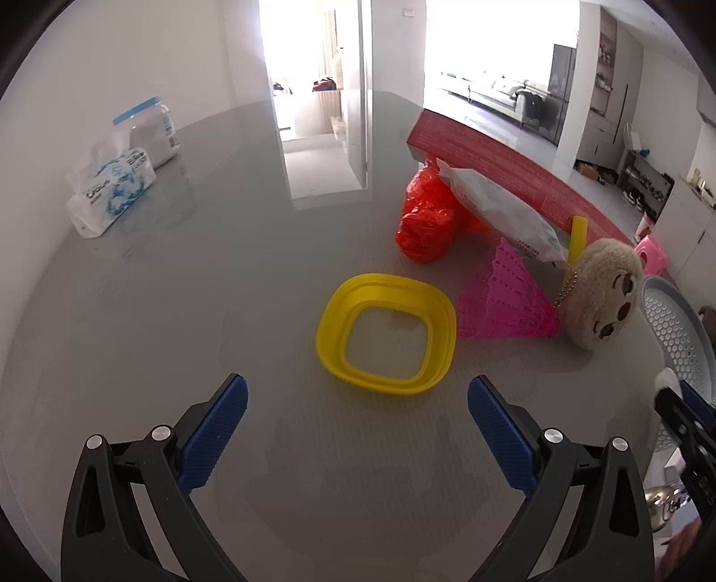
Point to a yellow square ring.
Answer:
(385,334)

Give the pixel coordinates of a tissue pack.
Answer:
[110, 193]

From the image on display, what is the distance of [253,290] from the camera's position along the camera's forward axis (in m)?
0.191

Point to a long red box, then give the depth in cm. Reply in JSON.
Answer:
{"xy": [506, 166], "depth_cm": 16.1}

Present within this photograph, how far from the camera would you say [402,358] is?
15.5 centimetres

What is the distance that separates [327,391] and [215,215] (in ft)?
0.762

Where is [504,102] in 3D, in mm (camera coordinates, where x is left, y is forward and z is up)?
(-2409, 3184, 3258)

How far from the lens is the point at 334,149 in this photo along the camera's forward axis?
0.361m

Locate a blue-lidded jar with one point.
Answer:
(146, 130)

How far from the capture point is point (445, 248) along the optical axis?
0.577ft

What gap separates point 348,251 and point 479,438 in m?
0.161

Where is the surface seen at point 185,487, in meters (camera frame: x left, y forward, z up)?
(0.049, 0.052, -0.053)

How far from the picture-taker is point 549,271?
19.6 centimetres

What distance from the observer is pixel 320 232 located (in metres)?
0.230

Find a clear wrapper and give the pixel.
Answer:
[501, 211]

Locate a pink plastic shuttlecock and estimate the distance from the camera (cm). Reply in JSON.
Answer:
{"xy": [510, 300], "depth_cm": 13.3}

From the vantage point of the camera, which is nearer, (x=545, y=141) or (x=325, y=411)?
(x=325, y=411)

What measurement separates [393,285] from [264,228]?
0.141m

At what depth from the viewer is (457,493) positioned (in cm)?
10.5

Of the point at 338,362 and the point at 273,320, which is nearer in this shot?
the point at 338,362

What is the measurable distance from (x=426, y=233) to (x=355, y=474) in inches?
5.24

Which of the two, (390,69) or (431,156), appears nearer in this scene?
(431,156)

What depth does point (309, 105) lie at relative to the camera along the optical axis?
2.035ft
